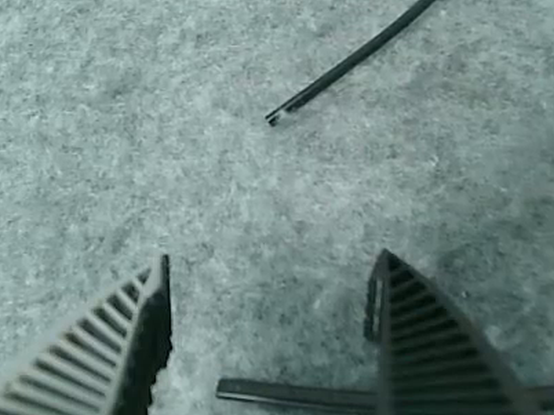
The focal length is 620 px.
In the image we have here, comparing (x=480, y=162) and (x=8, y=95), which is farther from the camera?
(x=8, y=95)

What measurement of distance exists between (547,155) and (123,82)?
132 mm

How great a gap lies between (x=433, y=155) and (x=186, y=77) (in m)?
0.082

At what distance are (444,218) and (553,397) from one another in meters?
0.050

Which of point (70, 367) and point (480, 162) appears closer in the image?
point (70, 367)

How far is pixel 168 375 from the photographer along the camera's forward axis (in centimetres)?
16.8

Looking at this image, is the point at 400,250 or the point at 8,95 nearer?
the point at 400,250

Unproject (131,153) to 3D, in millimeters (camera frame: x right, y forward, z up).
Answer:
(-46, 193, 17)

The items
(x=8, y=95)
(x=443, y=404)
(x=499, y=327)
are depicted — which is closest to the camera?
(x=443, y=404)

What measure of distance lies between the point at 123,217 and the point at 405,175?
8.4 centimetres

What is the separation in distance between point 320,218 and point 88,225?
0.230 feet

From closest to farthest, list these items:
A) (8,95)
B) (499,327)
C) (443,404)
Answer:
(443,404) < (499,327) < (8,95)

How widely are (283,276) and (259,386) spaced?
3.0cm

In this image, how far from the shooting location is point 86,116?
200 mm

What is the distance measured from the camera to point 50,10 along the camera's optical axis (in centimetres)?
21.8

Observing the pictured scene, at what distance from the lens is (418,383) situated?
97 millimetres

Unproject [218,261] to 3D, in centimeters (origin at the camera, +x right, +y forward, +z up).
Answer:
(-1.7, 17.8, -1.5)

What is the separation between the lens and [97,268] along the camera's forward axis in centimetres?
18.2

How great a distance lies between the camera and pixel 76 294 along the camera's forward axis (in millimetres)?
180

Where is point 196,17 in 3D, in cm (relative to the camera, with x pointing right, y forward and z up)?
(-2.8, 20.9, 6.6)

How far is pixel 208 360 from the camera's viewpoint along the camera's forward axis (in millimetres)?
169

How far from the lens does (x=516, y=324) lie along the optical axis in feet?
0.537

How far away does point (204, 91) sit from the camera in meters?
0.198
